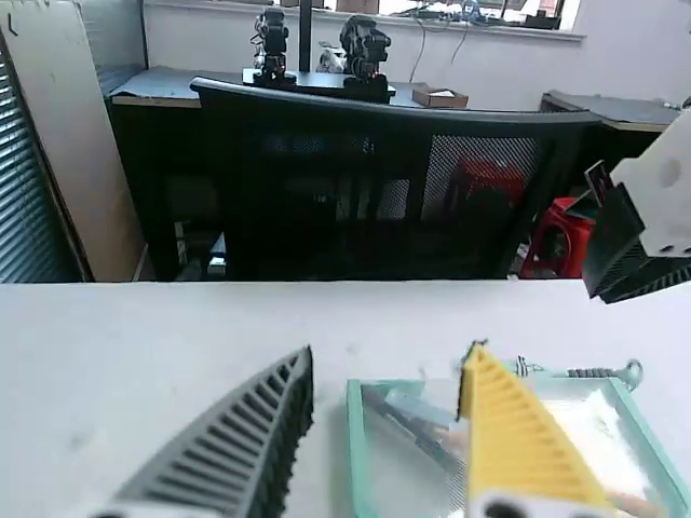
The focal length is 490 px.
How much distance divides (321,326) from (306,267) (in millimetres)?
244

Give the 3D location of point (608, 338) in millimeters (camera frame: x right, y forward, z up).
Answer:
(246, 458, -76)

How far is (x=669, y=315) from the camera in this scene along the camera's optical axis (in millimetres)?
494

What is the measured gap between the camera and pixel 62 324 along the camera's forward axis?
0.449 m

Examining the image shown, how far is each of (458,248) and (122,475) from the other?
51.1 centimetres

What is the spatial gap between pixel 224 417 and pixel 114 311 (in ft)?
1.376

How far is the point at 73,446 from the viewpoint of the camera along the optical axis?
0.332 metres

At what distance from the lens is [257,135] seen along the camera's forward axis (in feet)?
1.815

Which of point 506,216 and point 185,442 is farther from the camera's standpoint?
point 506,216

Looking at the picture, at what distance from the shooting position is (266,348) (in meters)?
0.428

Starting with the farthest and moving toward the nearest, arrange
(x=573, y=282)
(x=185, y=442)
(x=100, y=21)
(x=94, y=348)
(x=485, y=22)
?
(x=485, y=22) > (x=100, y=21) > (x=573, y=282) > (x=94, y=348) > (x=185, y=442)

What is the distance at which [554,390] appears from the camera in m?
0.395

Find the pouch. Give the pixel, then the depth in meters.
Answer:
(353, 432), 0.347 meters

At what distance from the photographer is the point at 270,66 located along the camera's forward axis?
984 mm

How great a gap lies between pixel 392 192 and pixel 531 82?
5.000ft

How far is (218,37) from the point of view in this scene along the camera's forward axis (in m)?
1.519

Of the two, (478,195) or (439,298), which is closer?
(439,298)

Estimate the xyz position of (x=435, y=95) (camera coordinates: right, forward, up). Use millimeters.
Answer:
(267, 1447, 478)
